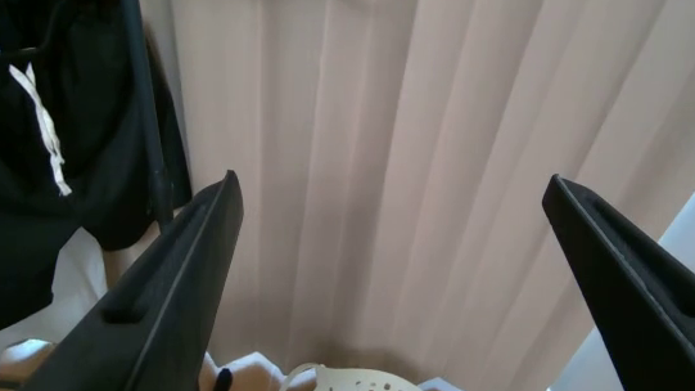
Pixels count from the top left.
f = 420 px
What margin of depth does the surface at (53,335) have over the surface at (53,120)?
277 mm
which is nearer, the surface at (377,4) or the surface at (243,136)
the surface at (377,4)
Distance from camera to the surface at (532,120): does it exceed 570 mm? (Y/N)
Y
